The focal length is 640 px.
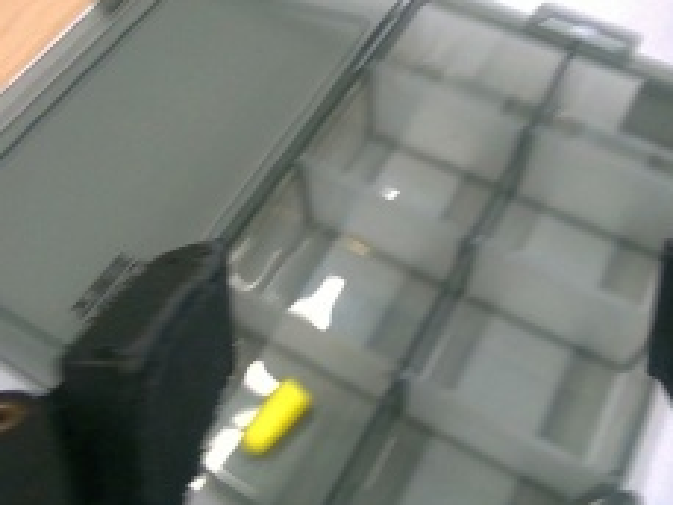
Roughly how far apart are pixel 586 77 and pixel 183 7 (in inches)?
7.33

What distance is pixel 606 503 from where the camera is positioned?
6.39 inches

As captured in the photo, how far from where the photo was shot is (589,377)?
0.696 ft

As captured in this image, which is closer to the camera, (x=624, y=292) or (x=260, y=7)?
(x=624, y=292)

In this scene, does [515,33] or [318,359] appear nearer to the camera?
[318,359]

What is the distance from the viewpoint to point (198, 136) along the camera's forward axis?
0.878 ft

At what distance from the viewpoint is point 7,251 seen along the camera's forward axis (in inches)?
9.72

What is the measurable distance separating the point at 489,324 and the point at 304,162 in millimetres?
85

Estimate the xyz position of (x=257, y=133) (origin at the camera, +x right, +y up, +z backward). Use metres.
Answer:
(-0.032, 0.049, -0.265)

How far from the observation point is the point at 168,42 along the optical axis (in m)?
0.294

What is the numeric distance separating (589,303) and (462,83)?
0.410 ft

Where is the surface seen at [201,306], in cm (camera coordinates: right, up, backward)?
(-1.7, -0.7, -8.5)

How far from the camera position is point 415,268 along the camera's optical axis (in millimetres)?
230

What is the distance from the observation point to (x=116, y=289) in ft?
0.727

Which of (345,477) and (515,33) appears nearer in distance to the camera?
(345,477)

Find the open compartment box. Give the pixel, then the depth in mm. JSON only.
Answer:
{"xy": [501, 315], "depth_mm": 223}

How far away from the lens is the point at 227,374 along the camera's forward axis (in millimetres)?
96

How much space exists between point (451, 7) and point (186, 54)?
120 mm
